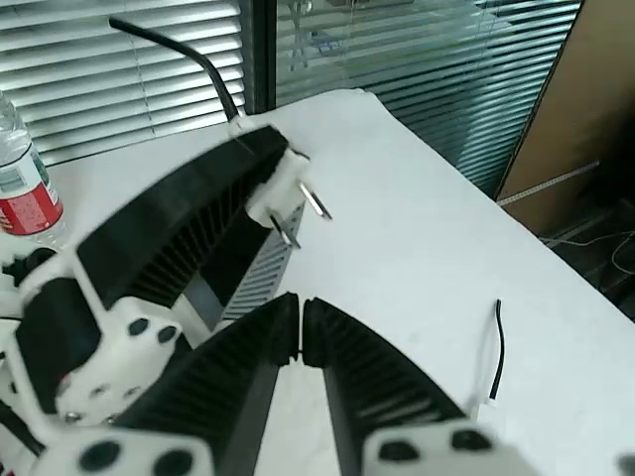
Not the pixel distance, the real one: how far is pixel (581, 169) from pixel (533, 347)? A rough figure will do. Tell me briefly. A straight line from pixel (581, 169) to pixel (533, 347) would be 1243 millimeters long.
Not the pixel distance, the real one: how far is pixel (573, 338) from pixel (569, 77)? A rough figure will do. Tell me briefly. A straight line from pixel (573, 338) to pixel (569, 77) would be 843 millimeters long.
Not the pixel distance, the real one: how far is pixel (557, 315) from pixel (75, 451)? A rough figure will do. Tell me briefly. A straight line from pixel (557, 315) to pixel (75, 451) would be 507 millimeters long.
